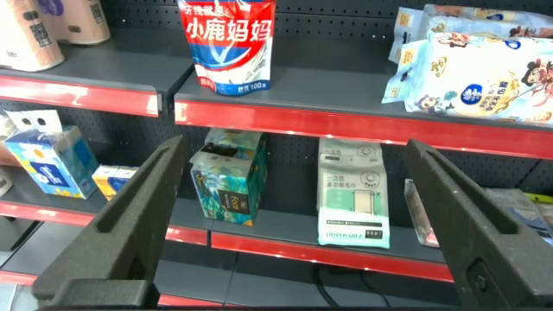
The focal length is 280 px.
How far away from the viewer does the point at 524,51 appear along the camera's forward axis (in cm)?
36.2

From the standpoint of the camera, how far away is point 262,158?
2.414ft

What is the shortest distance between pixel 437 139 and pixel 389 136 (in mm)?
73

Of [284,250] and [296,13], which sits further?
[284,250]

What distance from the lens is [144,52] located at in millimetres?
559

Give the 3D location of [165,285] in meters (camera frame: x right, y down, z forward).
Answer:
(-0.358, 0.406, 0.914)

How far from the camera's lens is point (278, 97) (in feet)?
1.499

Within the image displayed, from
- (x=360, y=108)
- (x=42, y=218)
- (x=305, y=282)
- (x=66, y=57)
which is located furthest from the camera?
(x=305, y=282)

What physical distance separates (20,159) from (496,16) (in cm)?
103.2

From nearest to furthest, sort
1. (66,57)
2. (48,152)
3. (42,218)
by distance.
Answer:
1. (66,57)
2. (48,152)
3. (42,218)

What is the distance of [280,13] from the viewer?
60.9 cm

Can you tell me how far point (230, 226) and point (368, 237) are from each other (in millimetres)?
334

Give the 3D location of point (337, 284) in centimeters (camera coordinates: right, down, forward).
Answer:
(20.6, 41.7, 94.6)

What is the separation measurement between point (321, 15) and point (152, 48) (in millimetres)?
359

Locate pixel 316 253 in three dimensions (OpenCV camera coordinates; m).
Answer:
(0.097, 0.221, 0.671)

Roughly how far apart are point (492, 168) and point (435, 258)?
33.2 cm

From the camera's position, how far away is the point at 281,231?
0.697 meters

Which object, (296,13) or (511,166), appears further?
(511,166)

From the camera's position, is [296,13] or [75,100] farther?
[296,13]

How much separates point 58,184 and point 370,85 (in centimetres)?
78.1

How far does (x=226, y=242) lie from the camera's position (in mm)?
691

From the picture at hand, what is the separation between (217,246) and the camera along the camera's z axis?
2.263 feet

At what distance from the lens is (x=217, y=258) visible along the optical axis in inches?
38.72
